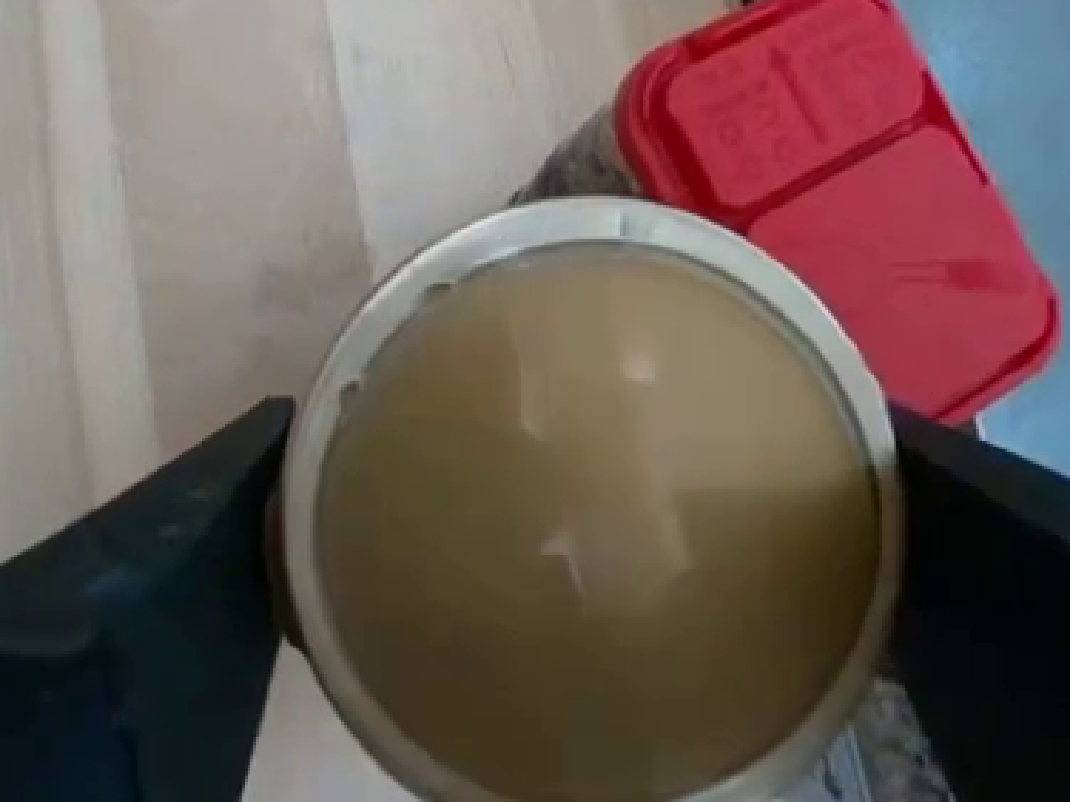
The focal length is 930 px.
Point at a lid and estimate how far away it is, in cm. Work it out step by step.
Position in the image: (308, 527)
Edges: (280, 500), (900, 500)
Apparent size = 900 - 280 = 620 px
Physical size ≈ 5.8 cm
Depth = focal length · physical size / apparent size = 930 · 5.8 / 620 = 8.7 cm
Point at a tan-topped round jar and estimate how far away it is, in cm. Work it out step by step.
Position in the image: (593, 490)
Edges: (277, 500), (900, 500)
Apparent size = 900 - 277 = 623 px
Physical size ≈ 5.9 cm
Depth = focal length · physical size / apparent size = 930 · 5.9 / 623 = 8.8 cm
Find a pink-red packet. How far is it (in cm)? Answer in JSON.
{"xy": [846, 180], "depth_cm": 12.5}
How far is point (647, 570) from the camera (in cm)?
8.0
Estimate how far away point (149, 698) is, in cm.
6.3
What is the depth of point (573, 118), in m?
0.21
